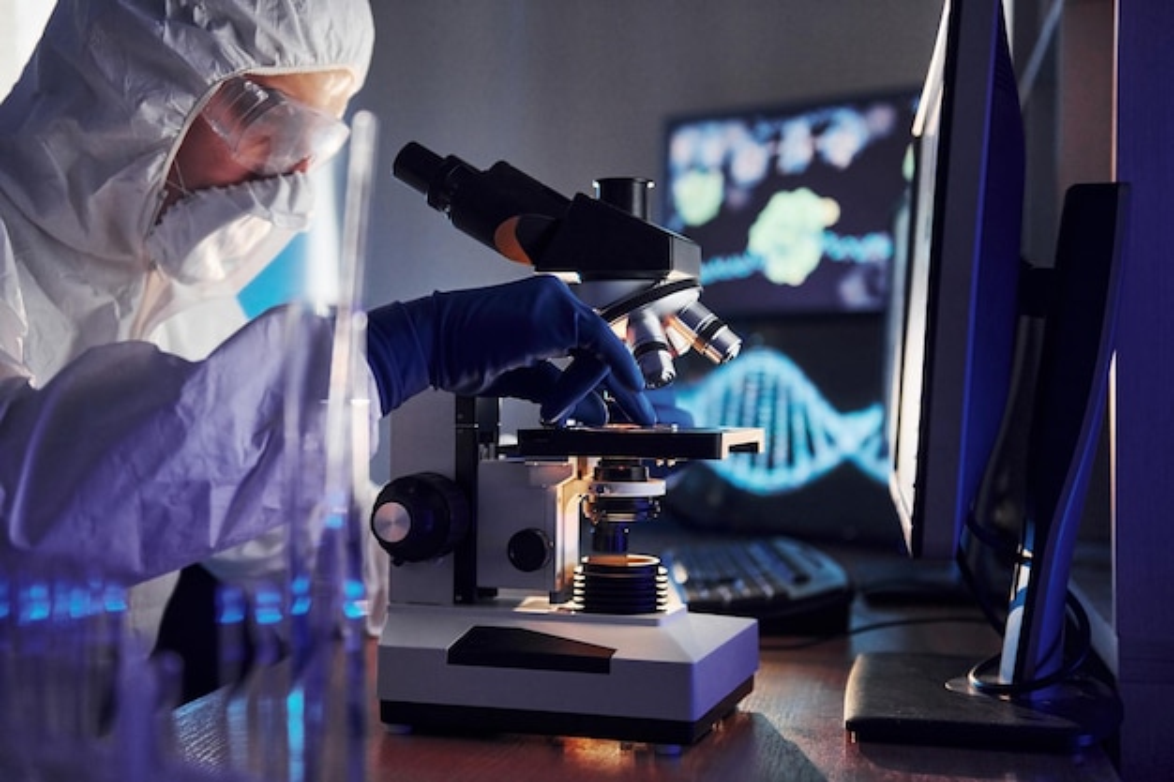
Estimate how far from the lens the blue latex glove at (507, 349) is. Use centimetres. Approximately 110.7 cm
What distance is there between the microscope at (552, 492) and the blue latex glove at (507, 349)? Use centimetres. Approximately 9.6 cm
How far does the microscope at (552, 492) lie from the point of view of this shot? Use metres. Approximately 1.082 m
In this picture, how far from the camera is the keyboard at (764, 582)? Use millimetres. Approximately 1372 mm
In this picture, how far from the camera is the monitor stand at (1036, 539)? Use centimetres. Approximately 105.0 cm
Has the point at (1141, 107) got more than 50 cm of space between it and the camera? Yes
